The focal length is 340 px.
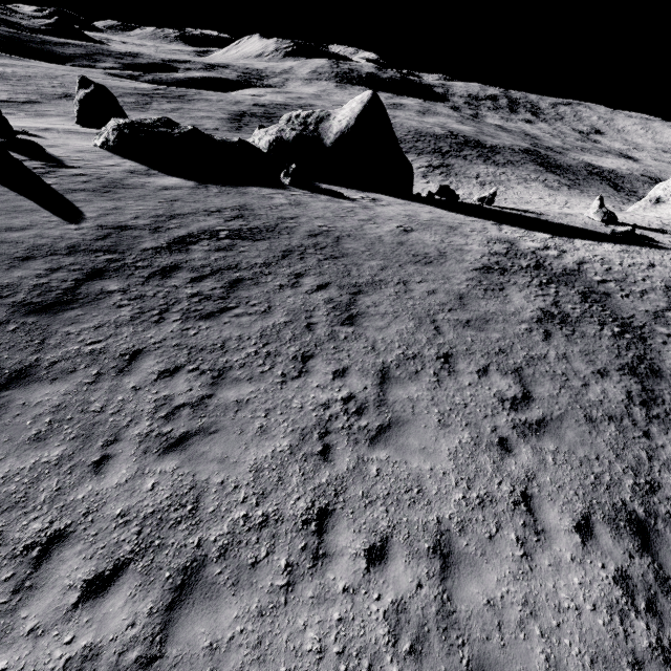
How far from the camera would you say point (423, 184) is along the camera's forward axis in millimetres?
48656

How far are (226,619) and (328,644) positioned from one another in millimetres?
1447

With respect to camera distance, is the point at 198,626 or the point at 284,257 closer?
the point at 198,626

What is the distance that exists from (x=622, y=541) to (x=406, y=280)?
938 cm

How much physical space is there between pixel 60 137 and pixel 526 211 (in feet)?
122

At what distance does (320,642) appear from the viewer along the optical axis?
181 inches

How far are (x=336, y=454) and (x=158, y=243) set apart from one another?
10173mm

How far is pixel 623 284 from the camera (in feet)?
52.1

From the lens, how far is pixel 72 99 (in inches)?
1965

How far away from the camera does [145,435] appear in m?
6.61

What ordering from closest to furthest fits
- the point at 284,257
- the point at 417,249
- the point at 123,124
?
1. the point at 284,257
2. the point at 417,249
3. the point at 123,124

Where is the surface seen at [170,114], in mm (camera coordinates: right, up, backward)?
(-25009, 33425, -50812)

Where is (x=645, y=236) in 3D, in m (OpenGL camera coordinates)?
(22.42, 7.17, -24.28)

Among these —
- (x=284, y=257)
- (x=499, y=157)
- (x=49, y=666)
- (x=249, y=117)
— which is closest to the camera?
(x=49, y=666)

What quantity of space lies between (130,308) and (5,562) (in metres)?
6.12

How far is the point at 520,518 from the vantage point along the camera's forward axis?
6363 mm

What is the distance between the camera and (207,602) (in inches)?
188

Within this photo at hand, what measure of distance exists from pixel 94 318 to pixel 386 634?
9.42 m

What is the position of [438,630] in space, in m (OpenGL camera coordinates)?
(1.50, -4.30, -4.88)

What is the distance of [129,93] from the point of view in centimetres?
5706

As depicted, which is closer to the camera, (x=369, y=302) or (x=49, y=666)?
(x=49, y=666)

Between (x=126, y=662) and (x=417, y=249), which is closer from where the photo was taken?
(x=126, y=662)

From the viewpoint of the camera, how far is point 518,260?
16.5 meters
